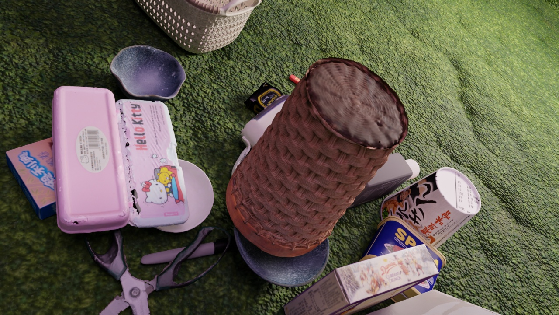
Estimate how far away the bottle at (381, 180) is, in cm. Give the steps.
Edges: (349, 207), (418, 165)
True size ≈ 14.0 cm
Size in pixels = √((418 - 349)² + (207 - 165)²) = 81 px
Focal length ≈ 400 px
Depth = focal length × true size / size in pixels = 400 × 14.0 / 81 = 69.1 cm
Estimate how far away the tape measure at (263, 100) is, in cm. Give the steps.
Edges: (274, 86), (251, 110)
True size ≈ 6.0 cm
Size in pixels = √((274 - 251)² + (110 - 86)²) = 33 px
Depth = focal length × true size / size in pixels = 400 × 6.0 / 33 = 72.7 cm
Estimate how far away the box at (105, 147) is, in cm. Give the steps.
Edges: (105, 88), (105, 230)
True size ≈ 17.8 cm
Size in pixels = 230 - 88 = 142 px
Depth = focal length × true size / size in pixels = 400 × 17.8 / 142 = 50.1 cm
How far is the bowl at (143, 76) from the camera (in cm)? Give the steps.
Edges: (111, 73), (185, 73)
True size ≈ 11.5 cm
Size in pixels = 185 - 111 = 74 px
Depth = focal length × true size / size in pixels = 400 × 11.5 / 74 = 62.2 cm
